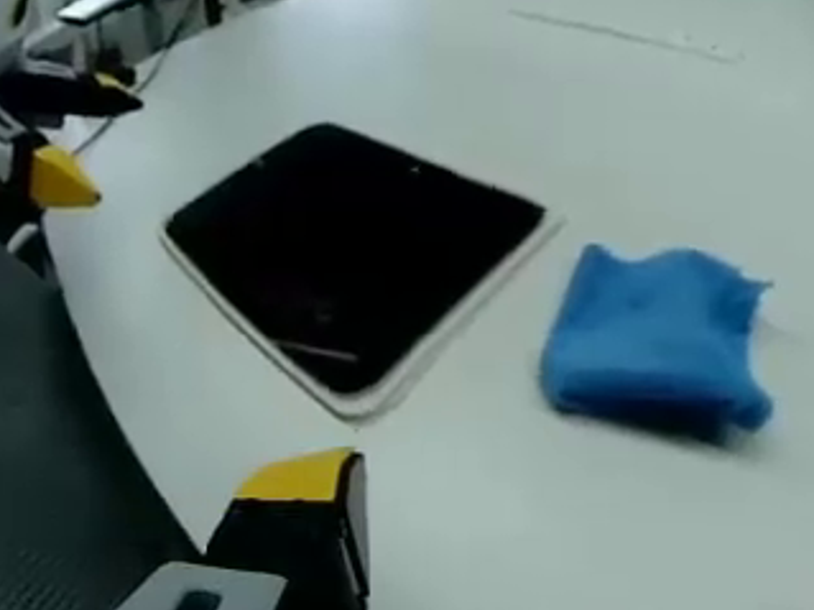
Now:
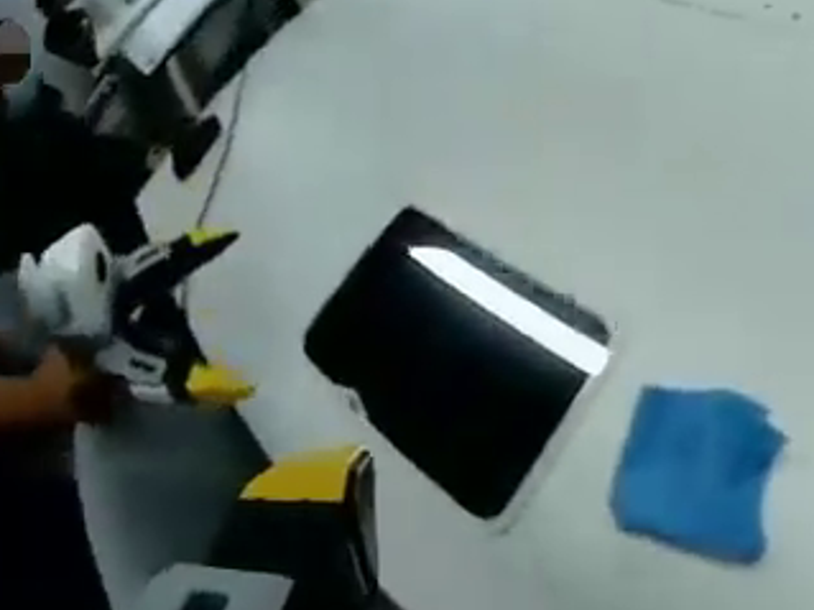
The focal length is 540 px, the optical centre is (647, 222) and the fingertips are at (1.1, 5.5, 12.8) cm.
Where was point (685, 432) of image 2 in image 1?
[639, 287]
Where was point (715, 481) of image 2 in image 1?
[687, 333]
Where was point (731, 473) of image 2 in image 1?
[706, 326]
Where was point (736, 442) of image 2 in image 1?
[707, 294]
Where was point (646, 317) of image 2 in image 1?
[584, 217]
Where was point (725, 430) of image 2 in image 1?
[692, 280]
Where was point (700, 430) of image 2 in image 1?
[659, 283]
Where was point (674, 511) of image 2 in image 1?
[635, 368]
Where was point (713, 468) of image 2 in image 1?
[682, 321]
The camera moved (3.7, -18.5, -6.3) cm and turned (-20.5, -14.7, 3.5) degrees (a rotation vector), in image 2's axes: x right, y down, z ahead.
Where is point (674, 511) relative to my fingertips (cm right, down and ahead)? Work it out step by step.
In image 1: (635, 368)
Lens distortion: too large to triangulate
Depth by eye ≈ 26.6 cm
Right of the camera ≈ 1.5 cm
Down from the camera ≈ 15.9 cm
Offset = (right, down, depth) - fingertips = (1.5, 15.9, 26.6) - (1.1, 5.5, 12.8) = (0.4, 10.4, 13.8) cm
Between the fingers? no
